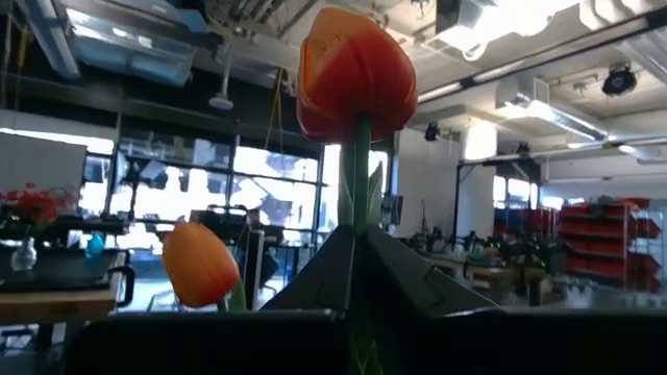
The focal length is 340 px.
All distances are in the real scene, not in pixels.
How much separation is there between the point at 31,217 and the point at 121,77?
9.447 ft

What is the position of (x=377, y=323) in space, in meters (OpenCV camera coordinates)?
(0.012, 0.035, 0.086)

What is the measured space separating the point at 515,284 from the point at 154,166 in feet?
12.797

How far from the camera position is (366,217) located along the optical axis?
104 millimetres

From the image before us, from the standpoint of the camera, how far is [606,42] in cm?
200.6

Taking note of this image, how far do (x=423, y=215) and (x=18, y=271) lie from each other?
4024mm

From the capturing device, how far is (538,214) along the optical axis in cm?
483.5

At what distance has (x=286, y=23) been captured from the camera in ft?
10.085

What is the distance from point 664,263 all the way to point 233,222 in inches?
216.56

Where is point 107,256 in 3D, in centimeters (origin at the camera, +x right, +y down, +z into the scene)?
(-113.5, 36.6, 169.8)

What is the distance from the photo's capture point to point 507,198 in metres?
4.648

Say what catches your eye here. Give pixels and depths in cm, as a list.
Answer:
- orange tulip (356,73): 10.1 cm

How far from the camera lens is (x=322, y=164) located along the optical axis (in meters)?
4.785

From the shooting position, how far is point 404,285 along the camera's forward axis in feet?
0.221

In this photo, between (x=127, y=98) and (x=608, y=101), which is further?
(x=608, y=101)

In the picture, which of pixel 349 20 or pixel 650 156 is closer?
pixel 349 20

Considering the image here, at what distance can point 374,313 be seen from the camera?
87mm
